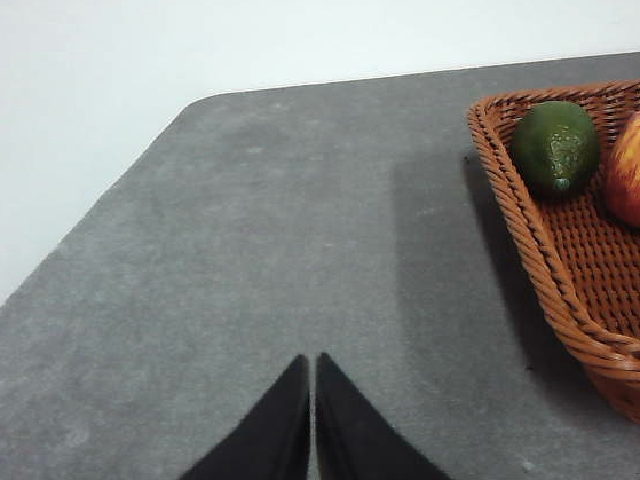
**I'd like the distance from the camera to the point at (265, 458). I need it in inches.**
roughly 3 inches

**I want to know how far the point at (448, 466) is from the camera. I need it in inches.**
roughly 9 inches

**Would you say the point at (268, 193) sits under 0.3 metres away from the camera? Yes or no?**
no

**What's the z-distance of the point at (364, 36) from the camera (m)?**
roughly 0.67 metres

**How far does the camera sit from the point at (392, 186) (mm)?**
roughly 439 millimetres

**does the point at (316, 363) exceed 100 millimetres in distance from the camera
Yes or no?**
yes

